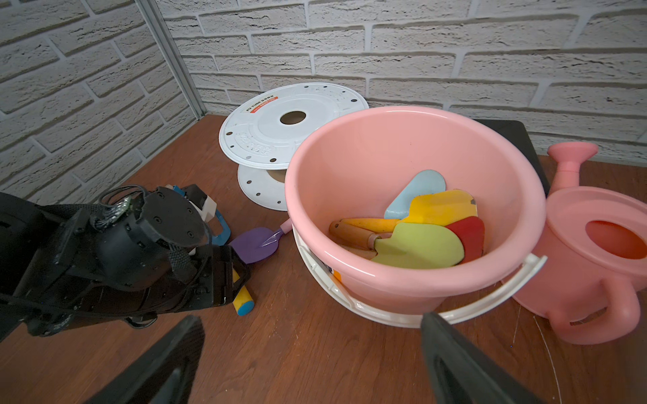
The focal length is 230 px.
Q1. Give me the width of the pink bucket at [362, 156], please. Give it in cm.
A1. 20.2 centimeters.

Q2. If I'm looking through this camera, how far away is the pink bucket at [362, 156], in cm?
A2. 31.2 centimeters.

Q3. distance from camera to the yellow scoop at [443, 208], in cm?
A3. 24.7 centimeters.

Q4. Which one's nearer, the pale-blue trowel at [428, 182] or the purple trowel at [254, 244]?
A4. The pale-blue trowel.

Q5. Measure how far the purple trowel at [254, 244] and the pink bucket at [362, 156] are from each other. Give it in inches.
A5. 8.8 inches.

